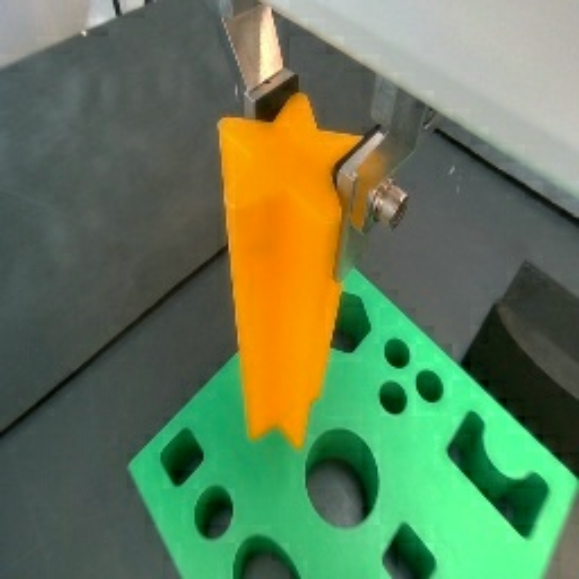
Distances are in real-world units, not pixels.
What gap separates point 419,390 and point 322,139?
9.11 inches

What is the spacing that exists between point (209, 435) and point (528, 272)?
1.122 feet

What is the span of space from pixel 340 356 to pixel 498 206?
0.306 meters

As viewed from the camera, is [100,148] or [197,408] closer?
[197,408]

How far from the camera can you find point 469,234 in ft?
1.430

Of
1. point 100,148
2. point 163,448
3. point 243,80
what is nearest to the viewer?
point 243,80

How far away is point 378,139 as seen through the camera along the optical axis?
11.2cm

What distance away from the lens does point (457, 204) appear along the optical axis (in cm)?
46.0

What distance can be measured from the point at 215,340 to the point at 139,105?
203 millimetres

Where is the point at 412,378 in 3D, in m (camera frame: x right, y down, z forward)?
(0.107, 0.054, 0.291)

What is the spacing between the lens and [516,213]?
0.451 meters

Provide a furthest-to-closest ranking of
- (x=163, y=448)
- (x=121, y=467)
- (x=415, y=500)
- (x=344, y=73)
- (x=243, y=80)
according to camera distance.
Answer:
(x=344, y=73), (x=121, y=467), (x=163, y=448), (x=415, y=500), (x=243, y=80)

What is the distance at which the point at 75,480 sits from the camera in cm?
30.5

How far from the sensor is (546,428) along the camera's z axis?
30.5cm

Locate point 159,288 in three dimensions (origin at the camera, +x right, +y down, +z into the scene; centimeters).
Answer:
(-13.7, -0.3, 39.2)

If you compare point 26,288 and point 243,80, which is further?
point 26,288

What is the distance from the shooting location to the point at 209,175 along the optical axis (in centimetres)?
41.4

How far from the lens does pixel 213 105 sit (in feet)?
1.353

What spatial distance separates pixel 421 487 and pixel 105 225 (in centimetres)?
34.0

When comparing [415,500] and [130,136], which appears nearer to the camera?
[415,500]

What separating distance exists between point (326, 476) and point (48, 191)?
0.323m

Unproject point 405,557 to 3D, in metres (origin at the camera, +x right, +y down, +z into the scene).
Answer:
(0.092, 0.148, 0.261)

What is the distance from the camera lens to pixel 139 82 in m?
0.370
